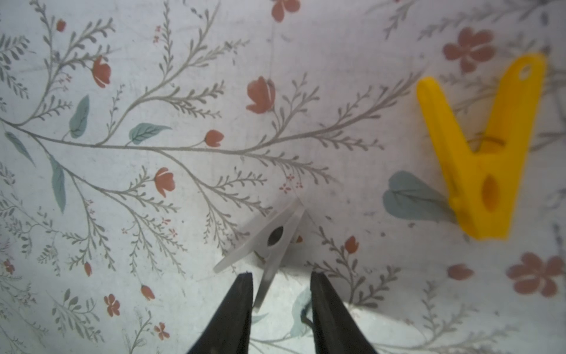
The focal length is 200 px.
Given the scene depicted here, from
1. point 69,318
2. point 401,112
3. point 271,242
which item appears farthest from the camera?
point 69,318

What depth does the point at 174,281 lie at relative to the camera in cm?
12.5

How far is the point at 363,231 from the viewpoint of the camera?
8.9 centimetres

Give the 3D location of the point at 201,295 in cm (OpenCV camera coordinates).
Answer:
(-4.8, 6.9, 12.0)

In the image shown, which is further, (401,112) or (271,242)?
(271,242)

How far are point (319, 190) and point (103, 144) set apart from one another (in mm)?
140

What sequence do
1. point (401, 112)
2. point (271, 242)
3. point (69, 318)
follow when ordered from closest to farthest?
point (401, 112) < point (271, 242) < point (69, 318)

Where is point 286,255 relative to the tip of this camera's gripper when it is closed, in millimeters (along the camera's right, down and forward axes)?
(3, -12, 6)

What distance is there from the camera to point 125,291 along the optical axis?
139mm

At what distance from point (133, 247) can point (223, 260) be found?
0.225 ft

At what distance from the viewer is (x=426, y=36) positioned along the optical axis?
7.4cm

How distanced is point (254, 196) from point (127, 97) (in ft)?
0.31

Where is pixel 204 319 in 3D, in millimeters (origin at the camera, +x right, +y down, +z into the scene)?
(-47, 84, 122)

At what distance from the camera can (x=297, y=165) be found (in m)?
0.09

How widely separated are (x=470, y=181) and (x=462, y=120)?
23 mm

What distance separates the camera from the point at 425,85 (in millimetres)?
69

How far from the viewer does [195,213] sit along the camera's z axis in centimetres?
11.4

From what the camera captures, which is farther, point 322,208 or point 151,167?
point 151,167

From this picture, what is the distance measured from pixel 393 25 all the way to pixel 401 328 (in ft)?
0.40

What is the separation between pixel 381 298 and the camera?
0.298ft

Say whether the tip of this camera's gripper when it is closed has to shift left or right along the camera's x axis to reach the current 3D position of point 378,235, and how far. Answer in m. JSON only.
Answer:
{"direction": "right", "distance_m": 0.043}

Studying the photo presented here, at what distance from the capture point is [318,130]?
90 mm

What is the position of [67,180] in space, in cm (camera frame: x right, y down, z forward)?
(-15.4, 0.5, 14.3)

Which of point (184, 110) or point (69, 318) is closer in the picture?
point (184, 110)

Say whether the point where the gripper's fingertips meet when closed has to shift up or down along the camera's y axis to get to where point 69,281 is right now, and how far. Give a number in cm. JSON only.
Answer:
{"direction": "down", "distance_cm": 2.9}

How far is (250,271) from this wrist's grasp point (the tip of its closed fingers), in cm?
2.1
